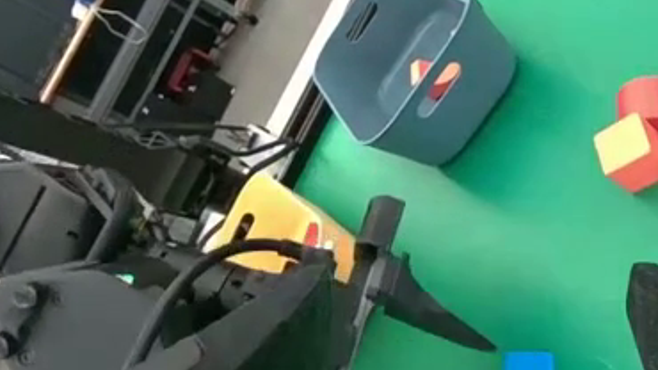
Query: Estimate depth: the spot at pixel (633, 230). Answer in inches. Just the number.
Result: 12.2
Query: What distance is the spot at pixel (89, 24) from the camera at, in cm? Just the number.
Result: 368.8
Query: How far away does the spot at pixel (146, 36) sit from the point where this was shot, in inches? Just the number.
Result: 147.8
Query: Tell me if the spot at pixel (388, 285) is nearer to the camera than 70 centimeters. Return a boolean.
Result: True
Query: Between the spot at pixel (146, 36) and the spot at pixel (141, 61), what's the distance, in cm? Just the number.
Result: 16.4
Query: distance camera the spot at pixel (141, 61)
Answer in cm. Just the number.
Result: 381.9
